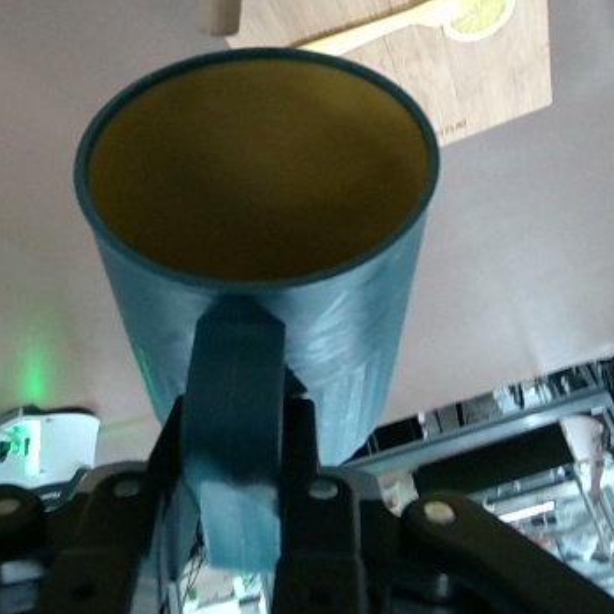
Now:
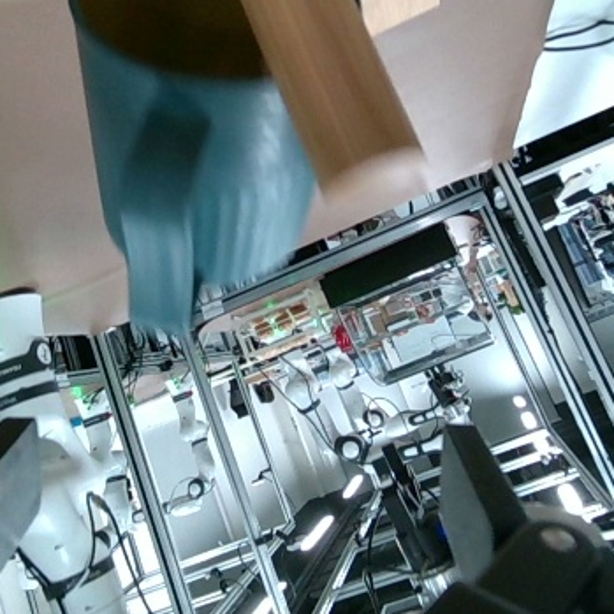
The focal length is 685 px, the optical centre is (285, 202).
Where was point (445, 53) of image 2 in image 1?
[560, 179]
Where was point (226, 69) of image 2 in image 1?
moved
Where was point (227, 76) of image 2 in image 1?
moved
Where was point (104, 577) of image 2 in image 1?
out of view
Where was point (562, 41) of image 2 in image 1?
out of view
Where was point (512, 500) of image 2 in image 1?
on the gripper
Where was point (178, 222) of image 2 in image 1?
moved
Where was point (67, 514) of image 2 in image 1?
out of view
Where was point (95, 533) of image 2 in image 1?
out of view
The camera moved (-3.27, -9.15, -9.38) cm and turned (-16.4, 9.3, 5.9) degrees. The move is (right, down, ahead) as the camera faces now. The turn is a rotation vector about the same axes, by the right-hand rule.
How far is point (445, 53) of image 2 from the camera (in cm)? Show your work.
In image 1: (560, 179)
Lens distortion: small
Without the rotation = (560, 179) rotated by (16.4, -9.3, -5.9) degrees = (435, -42)
Parallax in y = -42 − 53 = -95 px
Pixels from centre = -42 − 202 = -244 px
Depth = (focal length × move down − pixels from centre × move ahead) ÷ parallax = (685 × (-9.15) − (-244) × (-9.38)) ÷ (-95) = (-6267.75 − 2288.72) ÷ (-95) = -8556.47 ÷ (-95) = 90.1 cm
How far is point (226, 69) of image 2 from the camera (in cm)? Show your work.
In image 1: it moved, so can't triangulate
Depth by eye ≈ 16.7 cm
